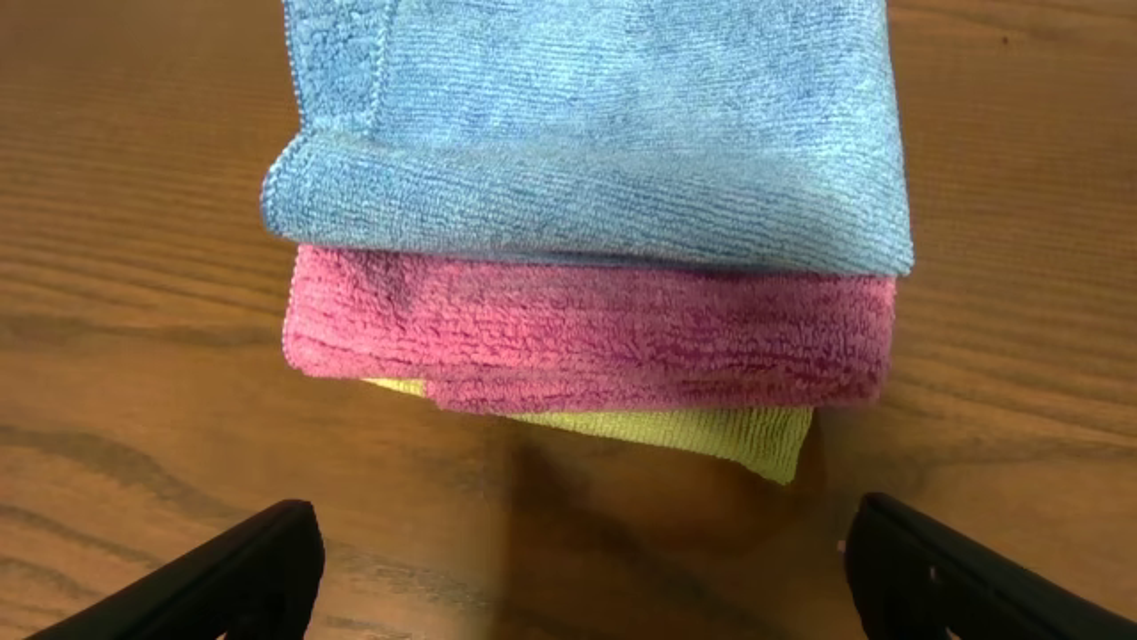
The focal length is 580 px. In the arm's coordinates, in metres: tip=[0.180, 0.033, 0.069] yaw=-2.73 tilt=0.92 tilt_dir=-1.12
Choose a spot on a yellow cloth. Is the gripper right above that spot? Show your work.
Yellow cloth: pixel (713, 432)
Going straight down, the gripper lands at: (582, 562)
Offset right in the picture ≈ 0.039 m
Offset up in the picture ≈ 0.033 m
Picture right, in the arm's axes = (cos(yaw), sin(yaw)) = (cos(-2.73), sin(-2.73)) = (-0.916, -0.400)
Picture up, in the arm's axes = (-sin(yaw), cos(yaw)) = (0.400, -0.916)
Move = offset right × picture right + offset up × picture up = 0.039 × (-0.916, -0.400) + 0.033 × (0.400, -0.916) = (-0.023, -0.046) m
Target = tip + move = (0.180, 0.033) + (-0.023, -0.046) = (0.157, -0.013) m
Distance to move = √((-0.023)² + (-0.046)²) = 0.051 m
Lined up (within 0.02 m)? 0.051 ≥ 0.02, so no
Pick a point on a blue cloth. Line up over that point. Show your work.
Blue cloth: pixel (587, 123)
Going straight down, the gripper lands at: (582, 562)
Offset right in the picture ≈ 0.003 m
Offset up in the picture ≈ 0.097 m
Picture right, in the arm's axes = (cos(yaw), sin(yaw)) = (cos(-2.73), sin(-2.73)) = (-0.916, -0.400)
Picture up, in the arm's axes = (-sin(yaw), cos(yaw)) = (0.400, -0.916)
Move = offset right × picture right + offset up × picture up = 0.003 × (-0.916, -0.400) + 0.097 × (0.400, -0.916) = (0.036, -0.090) m
Target = tip + move = (0.180, 0.033) + (0.036, -0.090) = (0.216, -0.057) m
Distance to move = √(0.036² + (-0.090)²) = 0.097 m
Lined up already (within 0.02 m)? 0.097 ≥ 0.02, so no
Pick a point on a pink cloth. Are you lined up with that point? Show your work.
Pink cloth: pixel (587, 338)
Going straight down, the gripper lands at: (582, 562)
Offset right in the picture ≈ 0.003 m
Offset up in the picture ≈ 0.048 m
Picture right, in the arm's axes = (cos(yaw), sin(yaw)) = (cos(-2.73), sin(-2.73)) = (-0.916, -0.400)
Picture up, in the arm's axes = (-sin(yaw), cos(yaw)) = (0.400, -0.916)
Move = offset right × picture right + offset up × picture up = 0.003 × (-0.916, -0.400) + 0.048 × (0.400, -0.916) = (0.016, -0.045) m
Target = tip + move = (0.180, 0.033) + (0.016, -0.045) = (0.196, -0.012) m
Distance to move = √(0.016² + (-0.045)²) = 0.048 m
Lined up (within 0.02 m)? 0.048 ≥ 0.02, so no
